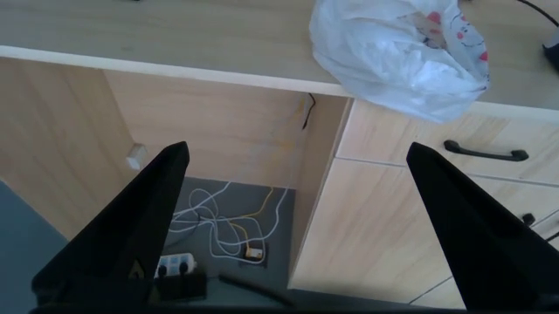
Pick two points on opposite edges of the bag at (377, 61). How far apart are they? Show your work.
True size ~ 25.0 cm
Edges: (317, 61), (486, 61)
Size in pixels = 486 - 317 = 169 px
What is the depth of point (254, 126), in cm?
110.2
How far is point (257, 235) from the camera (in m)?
1.234
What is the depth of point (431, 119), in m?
0.360
